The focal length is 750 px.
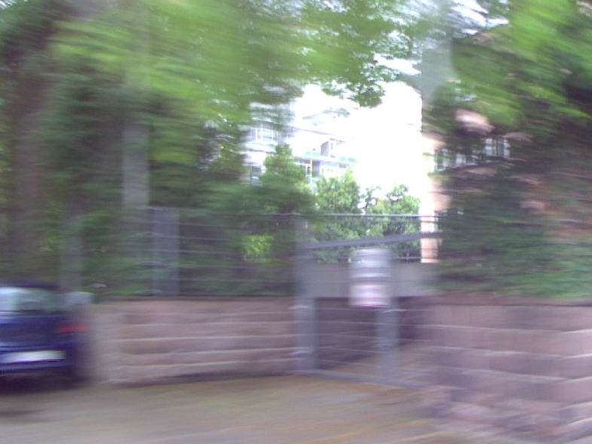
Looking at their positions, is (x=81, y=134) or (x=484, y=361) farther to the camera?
(x=81, y=134)

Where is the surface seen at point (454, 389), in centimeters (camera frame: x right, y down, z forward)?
(160, 162, 737)

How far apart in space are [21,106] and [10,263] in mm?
3206

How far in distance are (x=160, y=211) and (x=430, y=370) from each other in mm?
5502

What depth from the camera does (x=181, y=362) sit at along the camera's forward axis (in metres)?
11.2

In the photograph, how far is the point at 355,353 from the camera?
13350 mm

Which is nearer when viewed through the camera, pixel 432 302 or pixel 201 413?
pixel 432 302

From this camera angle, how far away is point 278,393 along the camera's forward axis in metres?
10.0

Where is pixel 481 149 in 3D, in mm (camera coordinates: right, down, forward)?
(1823, -695, 7254)

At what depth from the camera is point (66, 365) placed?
1056 centimetres

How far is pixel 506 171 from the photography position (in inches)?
273

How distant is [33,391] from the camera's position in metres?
10.9

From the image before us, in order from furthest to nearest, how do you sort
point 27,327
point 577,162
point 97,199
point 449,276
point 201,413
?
point 97,199, point 27,327, point 201,413, point 449,276, point 577,162

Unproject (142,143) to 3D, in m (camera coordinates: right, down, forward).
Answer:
(-2.24, -1.10, 11.67)

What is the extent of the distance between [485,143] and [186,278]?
5810mm

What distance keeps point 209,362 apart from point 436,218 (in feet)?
16.6

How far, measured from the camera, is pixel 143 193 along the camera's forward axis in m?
12.0

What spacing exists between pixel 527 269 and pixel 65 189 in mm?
9245

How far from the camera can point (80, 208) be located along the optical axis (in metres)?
13.8

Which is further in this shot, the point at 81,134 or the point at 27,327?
the point at 81,134

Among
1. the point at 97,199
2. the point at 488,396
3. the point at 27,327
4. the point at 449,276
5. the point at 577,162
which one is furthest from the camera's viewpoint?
the point at 97,199

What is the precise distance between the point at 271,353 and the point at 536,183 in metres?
6.27

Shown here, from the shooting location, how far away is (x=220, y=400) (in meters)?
9.67
